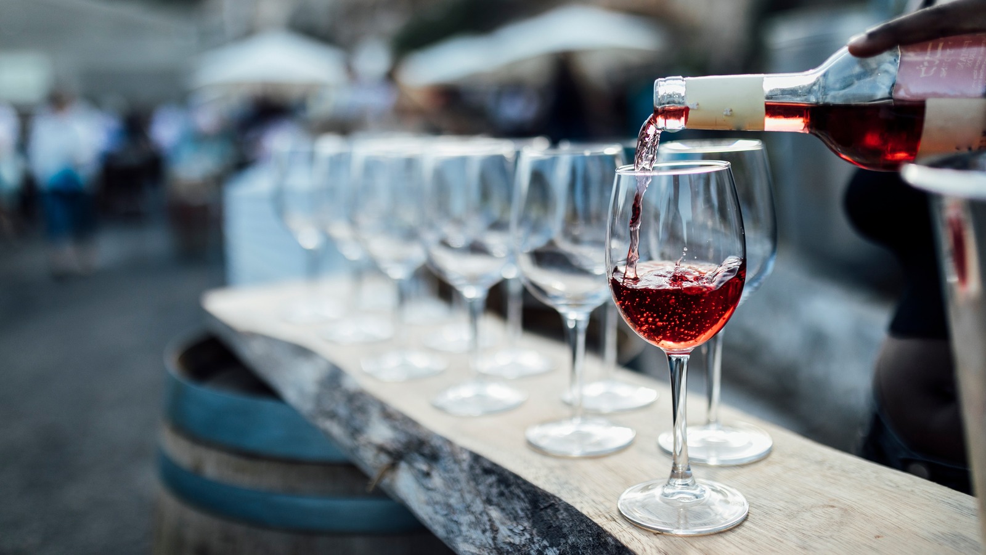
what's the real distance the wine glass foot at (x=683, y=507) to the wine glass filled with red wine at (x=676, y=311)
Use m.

I get 0.113 m.

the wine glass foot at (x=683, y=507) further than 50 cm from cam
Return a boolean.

true

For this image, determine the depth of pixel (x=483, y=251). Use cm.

Close to 90.0 cm.

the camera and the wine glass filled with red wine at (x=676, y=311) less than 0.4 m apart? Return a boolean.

false

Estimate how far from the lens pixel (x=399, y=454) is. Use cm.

87.2 cm.

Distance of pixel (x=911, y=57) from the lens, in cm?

I'd say 68.9 cm.

